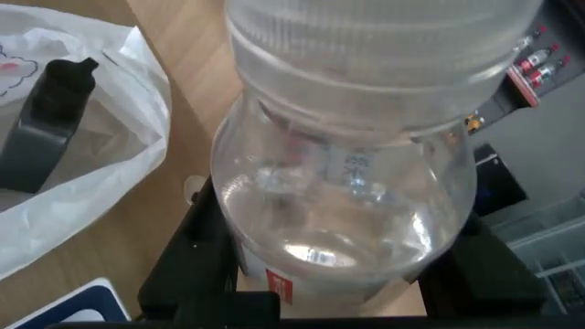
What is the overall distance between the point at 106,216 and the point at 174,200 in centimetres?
8.4

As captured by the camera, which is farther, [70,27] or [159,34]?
[159,34]

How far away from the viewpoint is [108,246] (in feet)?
0.984

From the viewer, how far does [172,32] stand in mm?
459

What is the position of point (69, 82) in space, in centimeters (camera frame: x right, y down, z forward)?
(-16.9, -6.2, 22.5)

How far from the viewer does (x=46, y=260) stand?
0.853ft

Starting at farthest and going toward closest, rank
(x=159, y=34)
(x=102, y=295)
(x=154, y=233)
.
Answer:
1. (x=159, y=34)
2. (x=154, y=233)
3. (x=102, y=295)

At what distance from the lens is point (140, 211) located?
0.344 m

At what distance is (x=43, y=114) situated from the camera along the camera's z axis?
224 mm

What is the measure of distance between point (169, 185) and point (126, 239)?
0.313 feet

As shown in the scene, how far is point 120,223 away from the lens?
0.321m

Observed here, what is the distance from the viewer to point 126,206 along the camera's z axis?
33.7 cm

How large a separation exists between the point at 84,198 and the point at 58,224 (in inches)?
1.01

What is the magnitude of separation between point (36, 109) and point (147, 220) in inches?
6.53

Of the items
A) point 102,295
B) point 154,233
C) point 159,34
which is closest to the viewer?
point 102,295

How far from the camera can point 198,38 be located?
437 millimetres

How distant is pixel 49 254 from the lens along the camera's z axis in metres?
0.265

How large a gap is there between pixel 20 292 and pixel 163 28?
0.391 metres

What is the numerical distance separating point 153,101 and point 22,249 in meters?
0.164

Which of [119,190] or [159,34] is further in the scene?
[159,34]

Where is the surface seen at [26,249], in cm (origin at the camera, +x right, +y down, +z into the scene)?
(-18.2, 6.0, 20.2)

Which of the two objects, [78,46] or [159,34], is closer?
[78,46]

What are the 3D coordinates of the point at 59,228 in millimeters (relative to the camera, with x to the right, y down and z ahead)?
(-173, 49, 221)
